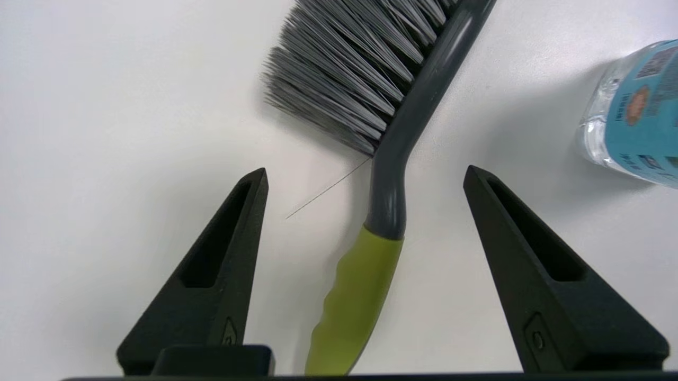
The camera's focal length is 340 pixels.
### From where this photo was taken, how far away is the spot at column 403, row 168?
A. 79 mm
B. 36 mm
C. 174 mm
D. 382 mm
C

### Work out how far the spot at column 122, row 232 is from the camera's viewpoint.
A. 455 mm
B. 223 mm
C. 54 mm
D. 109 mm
B

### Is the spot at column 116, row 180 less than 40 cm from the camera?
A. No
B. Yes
B

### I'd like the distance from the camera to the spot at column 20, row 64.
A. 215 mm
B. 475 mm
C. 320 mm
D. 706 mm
A

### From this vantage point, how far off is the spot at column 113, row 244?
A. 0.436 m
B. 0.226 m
B

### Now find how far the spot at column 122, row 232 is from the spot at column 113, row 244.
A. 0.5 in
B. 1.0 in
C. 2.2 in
A

